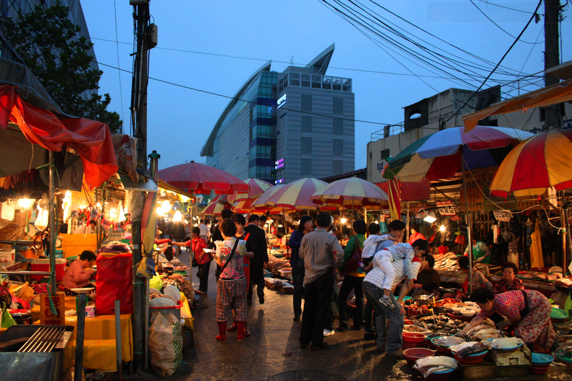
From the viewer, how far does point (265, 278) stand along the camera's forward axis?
11430 millimetres

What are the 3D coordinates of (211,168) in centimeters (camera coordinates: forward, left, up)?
(867, 173, 51)

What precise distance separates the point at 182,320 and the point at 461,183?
7169 mm

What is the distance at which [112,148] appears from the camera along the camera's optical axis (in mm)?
3674

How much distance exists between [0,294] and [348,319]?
5264 millimetres

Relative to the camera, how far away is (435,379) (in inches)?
168

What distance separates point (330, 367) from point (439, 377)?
1299mm

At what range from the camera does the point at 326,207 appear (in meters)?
14.3

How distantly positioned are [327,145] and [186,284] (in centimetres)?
5357

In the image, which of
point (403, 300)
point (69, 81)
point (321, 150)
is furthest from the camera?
point (321, 150)

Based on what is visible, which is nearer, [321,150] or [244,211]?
[244,211]

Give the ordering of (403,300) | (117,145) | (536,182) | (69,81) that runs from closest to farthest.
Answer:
(117,145) < (536,182) < (403,300) < (69,81)

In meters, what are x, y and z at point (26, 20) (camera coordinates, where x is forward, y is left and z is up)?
(10.91, 7.58, 4.96)

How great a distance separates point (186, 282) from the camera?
7852mm

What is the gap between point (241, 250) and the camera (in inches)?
227

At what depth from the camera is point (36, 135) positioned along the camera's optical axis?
3.32 metres

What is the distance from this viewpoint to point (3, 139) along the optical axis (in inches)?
171

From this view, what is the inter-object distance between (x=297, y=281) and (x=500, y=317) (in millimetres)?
3324

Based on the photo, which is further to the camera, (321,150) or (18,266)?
(321,150)

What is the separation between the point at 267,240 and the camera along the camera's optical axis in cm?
2056

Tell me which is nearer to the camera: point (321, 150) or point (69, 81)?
point (69, 81)

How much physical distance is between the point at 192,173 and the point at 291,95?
168ft

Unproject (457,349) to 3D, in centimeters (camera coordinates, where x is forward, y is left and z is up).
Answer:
(446, -205, -190)
